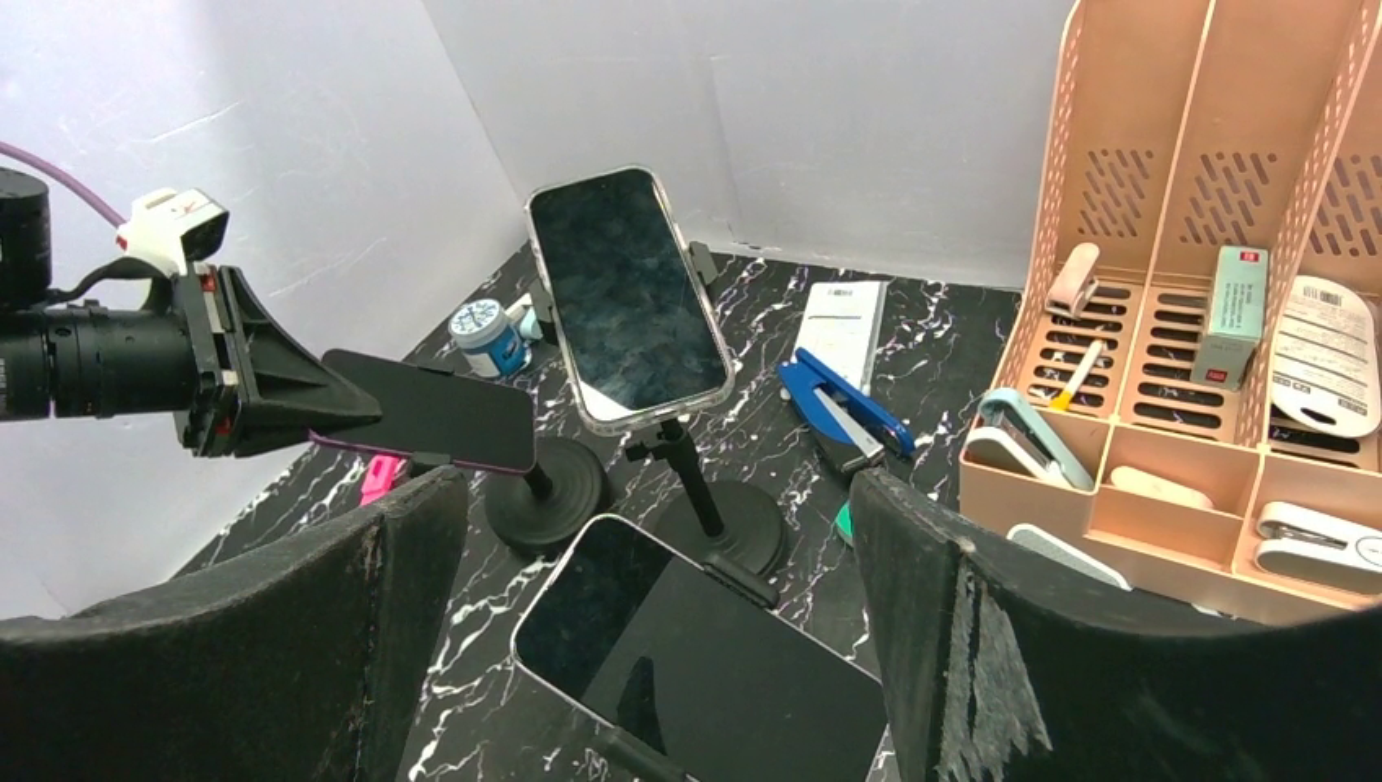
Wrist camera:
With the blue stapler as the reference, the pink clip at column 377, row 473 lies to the left in the picture.
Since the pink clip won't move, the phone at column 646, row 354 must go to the left in the image to meet it.
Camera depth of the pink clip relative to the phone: farther.
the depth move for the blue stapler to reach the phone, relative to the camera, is closer
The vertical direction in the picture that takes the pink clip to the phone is up.
